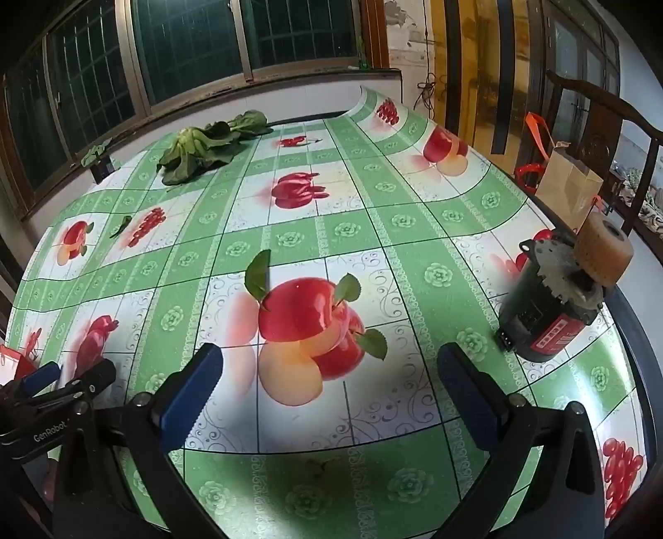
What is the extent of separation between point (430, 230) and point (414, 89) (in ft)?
4.392

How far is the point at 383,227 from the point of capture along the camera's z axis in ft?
0.701

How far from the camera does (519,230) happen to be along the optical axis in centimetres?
17.7

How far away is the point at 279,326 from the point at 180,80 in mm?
1503

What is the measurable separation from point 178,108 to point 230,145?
945 mm

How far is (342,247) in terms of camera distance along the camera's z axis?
0.202 meters

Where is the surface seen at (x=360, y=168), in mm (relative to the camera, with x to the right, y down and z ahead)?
(40, -132, 302)

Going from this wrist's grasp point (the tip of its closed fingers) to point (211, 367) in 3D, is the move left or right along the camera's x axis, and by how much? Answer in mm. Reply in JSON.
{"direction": "left", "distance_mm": 52}

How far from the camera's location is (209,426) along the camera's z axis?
11.3 cm

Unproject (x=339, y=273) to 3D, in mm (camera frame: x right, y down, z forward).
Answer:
(8, 0, 182)

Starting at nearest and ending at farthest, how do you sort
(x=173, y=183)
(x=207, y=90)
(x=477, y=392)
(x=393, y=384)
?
1. (x=477, y=392)
2. (x=393, y=384)
3. (x=173, y=183)
4. (x=207, y=90)

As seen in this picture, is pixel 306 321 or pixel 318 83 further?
pixel 318 83

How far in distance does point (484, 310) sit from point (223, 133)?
1.638 ft

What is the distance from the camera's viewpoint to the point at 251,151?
0.412 m

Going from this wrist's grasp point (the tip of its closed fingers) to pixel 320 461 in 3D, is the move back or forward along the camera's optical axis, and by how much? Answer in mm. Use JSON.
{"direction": "back", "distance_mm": 30}

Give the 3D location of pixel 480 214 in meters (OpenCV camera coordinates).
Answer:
(0.145, -0.056, 0.209)

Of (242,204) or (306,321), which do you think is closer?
(306,321)

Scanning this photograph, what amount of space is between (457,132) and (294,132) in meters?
1.057

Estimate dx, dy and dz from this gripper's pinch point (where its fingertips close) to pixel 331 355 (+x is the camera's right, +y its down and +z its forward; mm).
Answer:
(0, 10, 11)

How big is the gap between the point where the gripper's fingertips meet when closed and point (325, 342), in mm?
18

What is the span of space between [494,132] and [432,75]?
1.506 ft

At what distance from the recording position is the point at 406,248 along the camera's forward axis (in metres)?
0.193

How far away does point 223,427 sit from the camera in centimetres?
11.3

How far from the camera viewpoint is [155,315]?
0.171 meters

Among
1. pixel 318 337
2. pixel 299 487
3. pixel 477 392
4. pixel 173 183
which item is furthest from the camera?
pixel 173 183

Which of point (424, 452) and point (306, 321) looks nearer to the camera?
point (424, 452)

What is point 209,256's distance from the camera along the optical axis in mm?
213
